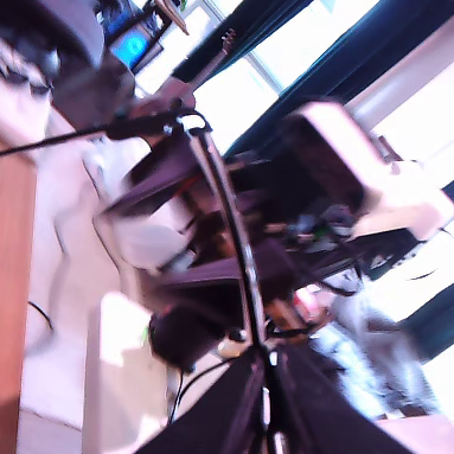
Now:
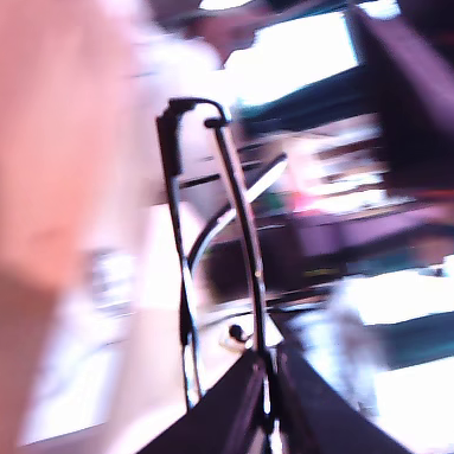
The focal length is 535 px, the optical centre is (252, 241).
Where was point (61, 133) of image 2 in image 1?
out of view
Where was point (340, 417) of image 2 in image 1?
on the gripper
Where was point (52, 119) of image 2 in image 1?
out of view
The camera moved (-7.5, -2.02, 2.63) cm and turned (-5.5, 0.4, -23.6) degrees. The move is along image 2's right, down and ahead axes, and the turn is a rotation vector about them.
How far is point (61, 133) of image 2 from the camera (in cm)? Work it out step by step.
Same point in image 1: out of view, so can't triangulate
Depth ≈ 39.0 cm
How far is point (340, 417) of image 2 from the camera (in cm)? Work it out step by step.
Same point in image 1: it moves with the camera, so can't triangulate
Depth ≈ 9.2 cm
